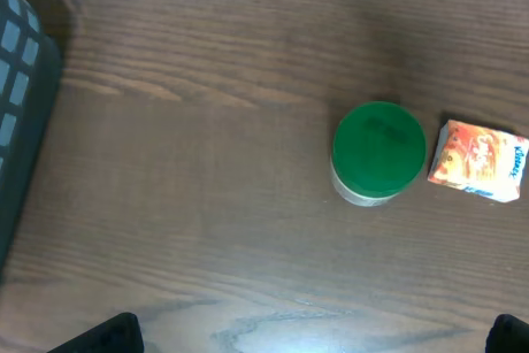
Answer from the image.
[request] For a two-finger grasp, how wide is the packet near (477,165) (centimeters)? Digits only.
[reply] 7.1
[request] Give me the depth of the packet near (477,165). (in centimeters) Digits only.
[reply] 30.9
